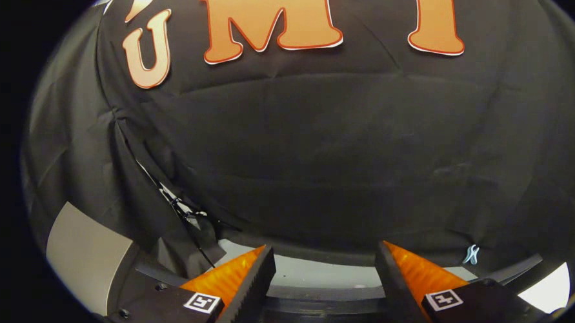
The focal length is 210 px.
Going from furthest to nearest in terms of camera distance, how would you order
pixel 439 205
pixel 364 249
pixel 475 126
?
pixel 364 249 > pixel 439 205 > pixel 475 126

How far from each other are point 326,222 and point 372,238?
0.237m

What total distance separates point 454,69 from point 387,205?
0.613 metres

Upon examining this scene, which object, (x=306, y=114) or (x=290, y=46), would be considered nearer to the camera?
(x=290, y=46)

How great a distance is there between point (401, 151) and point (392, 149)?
33 millimetres

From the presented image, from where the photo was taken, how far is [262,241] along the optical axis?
1.077m

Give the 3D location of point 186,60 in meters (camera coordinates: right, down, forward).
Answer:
(-0.362, -0.378, 0.555)

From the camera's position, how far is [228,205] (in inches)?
38.73

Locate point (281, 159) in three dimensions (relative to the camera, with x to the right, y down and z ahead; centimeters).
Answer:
(-2.1, -0.8, 72.7)

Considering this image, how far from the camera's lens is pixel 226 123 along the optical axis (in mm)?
690

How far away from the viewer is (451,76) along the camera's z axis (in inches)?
15.95

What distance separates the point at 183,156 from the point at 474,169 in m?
1.205

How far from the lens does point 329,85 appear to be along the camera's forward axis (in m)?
0.535

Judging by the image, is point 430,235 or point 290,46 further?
point 430,235

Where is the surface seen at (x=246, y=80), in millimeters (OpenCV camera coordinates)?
(-134, -278, 577)

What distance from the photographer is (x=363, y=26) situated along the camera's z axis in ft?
1.326

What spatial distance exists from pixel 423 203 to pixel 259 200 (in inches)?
26.64

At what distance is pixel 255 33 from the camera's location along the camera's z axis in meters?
0.471

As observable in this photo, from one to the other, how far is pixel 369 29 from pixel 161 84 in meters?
0.739

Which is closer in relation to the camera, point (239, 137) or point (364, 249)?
point (239, 137)

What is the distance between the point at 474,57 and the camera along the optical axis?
0.336 metres

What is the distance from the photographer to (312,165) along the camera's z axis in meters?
0.707

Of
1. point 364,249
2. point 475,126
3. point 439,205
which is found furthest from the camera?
point 364,249
